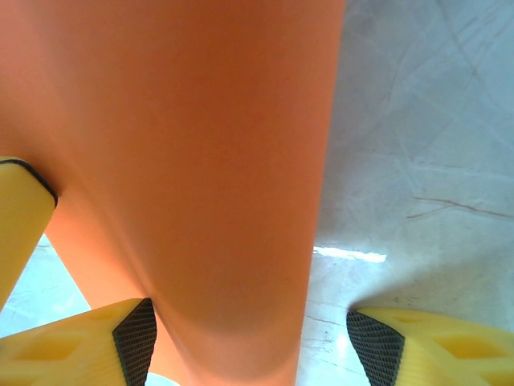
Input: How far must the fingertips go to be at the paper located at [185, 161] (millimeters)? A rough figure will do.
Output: 52
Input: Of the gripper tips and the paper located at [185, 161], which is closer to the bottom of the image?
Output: the gripper tips
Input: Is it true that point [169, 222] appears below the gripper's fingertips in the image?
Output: no
